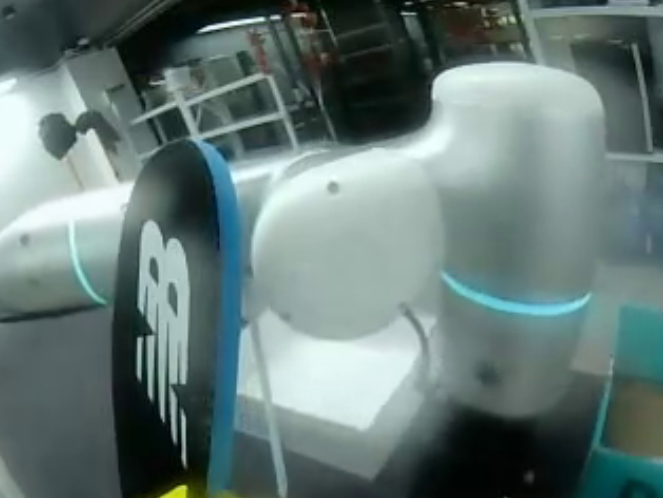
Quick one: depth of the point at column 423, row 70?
473 centimeters.
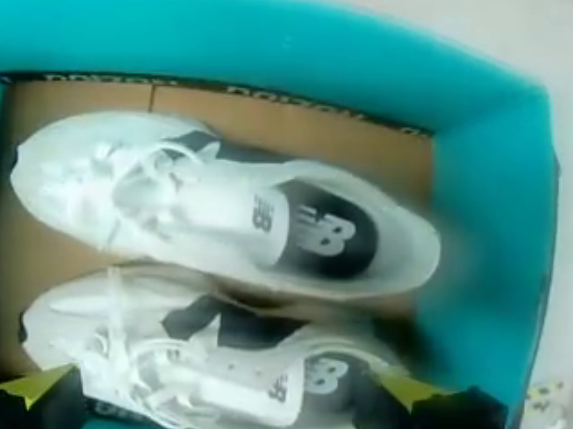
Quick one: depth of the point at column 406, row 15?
35 centimeters.
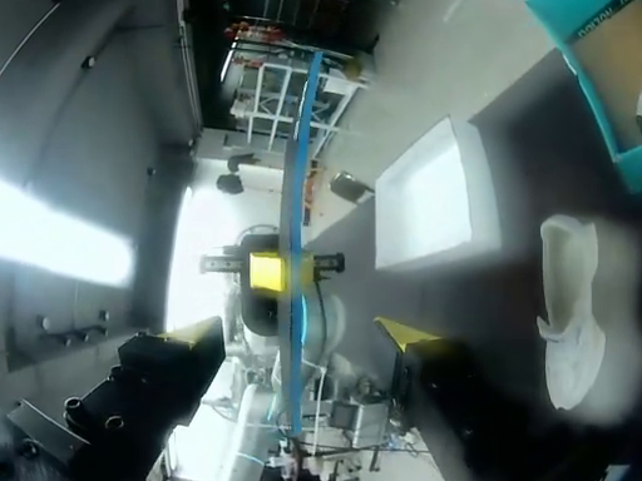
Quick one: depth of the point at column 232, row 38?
238 centimeters.
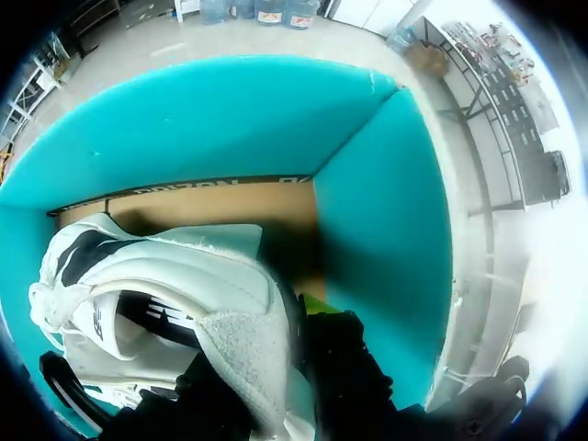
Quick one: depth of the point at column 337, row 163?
14 centimeters.
